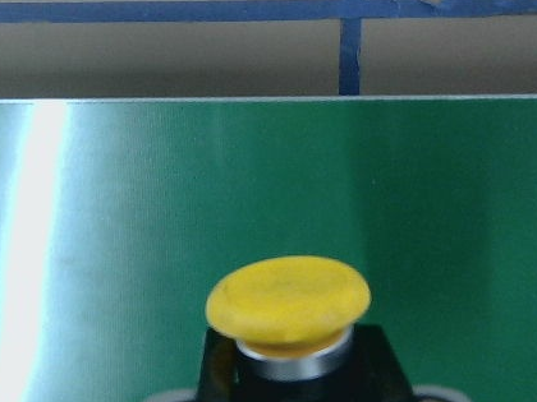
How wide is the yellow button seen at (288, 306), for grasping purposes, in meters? 0.040 meters
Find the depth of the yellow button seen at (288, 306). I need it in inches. 5.6 inches
